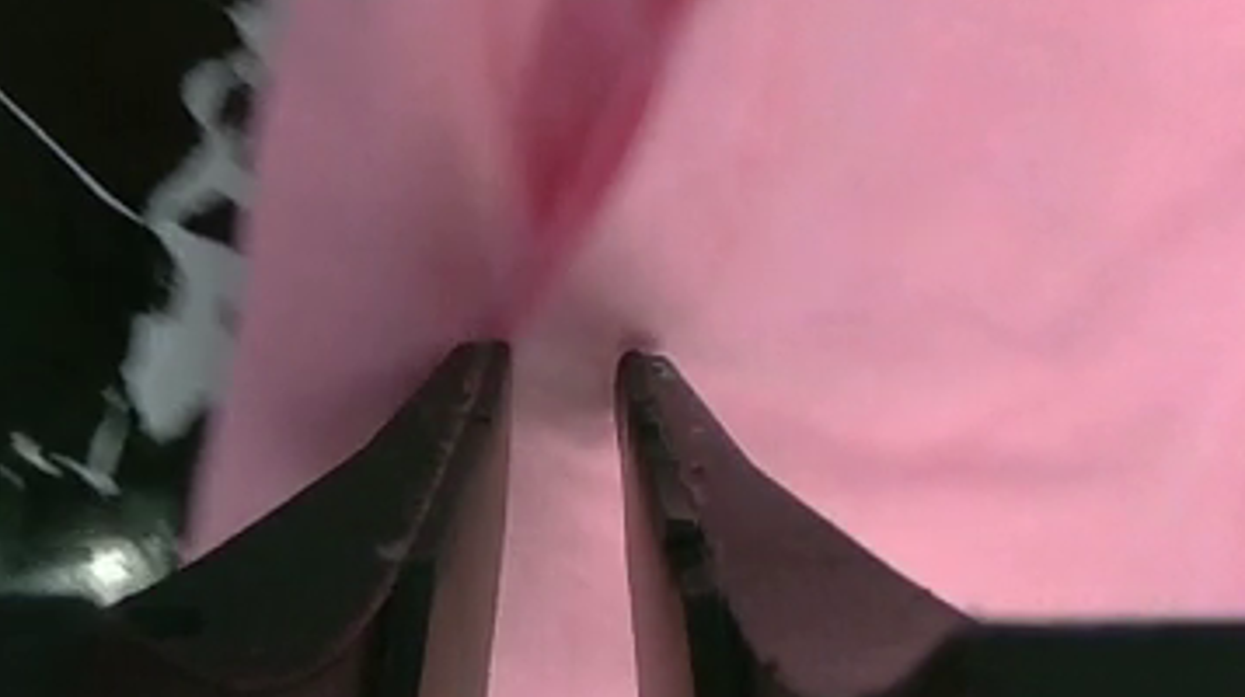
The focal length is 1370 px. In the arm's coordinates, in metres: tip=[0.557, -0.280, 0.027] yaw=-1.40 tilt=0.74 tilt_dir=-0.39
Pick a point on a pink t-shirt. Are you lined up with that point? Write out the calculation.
Pink t-shirt: at (1128, 60)
Where the gripper would land if lowered vertically: (537, 372)
Error right in the image ≈ 0.085 m
Error up in the image ≈ 0.031 m
Image right, in the arm's axes = (cos(yaw), sin(yaw)) = (cos(-1.40), sin(-1.40)) = (0.170, -0.985)
Image up, in the arm's axes = (-sin(yaw), cos(yaw)) = (0.985, 0.170)
Move = error right × image right + error up × image up = 0.085 × (0.170, -0.985) + 0.031 × (0.985, 0.170) = (0.045, -0.078) m
New position = tip + move = (0.557, -0.280) + (0.045, -0.078) = (0.602, -0.358) m
Distance to move = √(0.045² + (-0.078)²) = 0.090 m
Lined up (within 0.02 m)? 0.090 ≥ 0.02, so no
